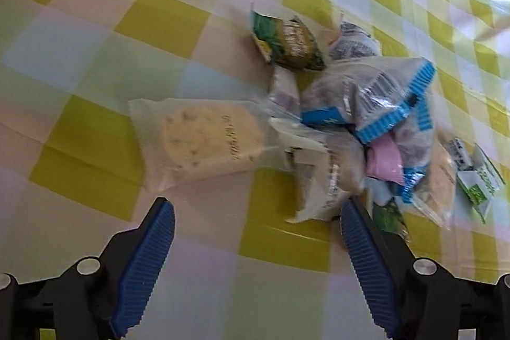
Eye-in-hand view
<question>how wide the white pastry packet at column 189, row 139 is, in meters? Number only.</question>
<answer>0.041</answer>
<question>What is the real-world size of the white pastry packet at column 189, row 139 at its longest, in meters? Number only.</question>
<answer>0.069</answer>
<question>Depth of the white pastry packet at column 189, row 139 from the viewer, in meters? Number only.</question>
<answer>0.161</answer>
